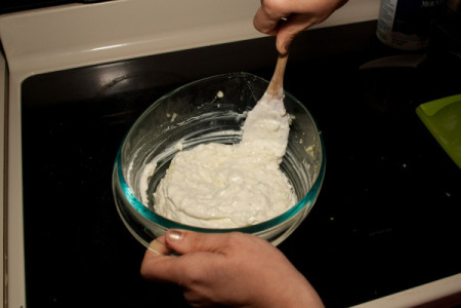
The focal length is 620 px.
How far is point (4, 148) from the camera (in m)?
0.689
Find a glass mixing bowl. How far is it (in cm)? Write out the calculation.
Location: (207, 126)
Edges: (115, 163), (322, 141)
Size in the image = sqrt((322 - 115)^2 + (163 - 141)^2) = 208 px
Actual size: about 22.2 cm
Depth = focal length * actual size / size in the image = 620 * 22.2 / 208 = 66.2 cm
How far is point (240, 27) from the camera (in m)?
0.836
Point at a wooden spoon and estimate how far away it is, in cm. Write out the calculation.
Location: (278, 78)
Edges: (274, 97), (284, 54)
Size in the image = sqrt((284 - 274)^2 + (97 - 54)^2) = 44 px
Actual size: about 4.4 cm
Depth = focal length * actual size / size in the image = 620 * 4.4 / 44 = 62.0 cm
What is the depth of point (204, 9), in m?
0.811
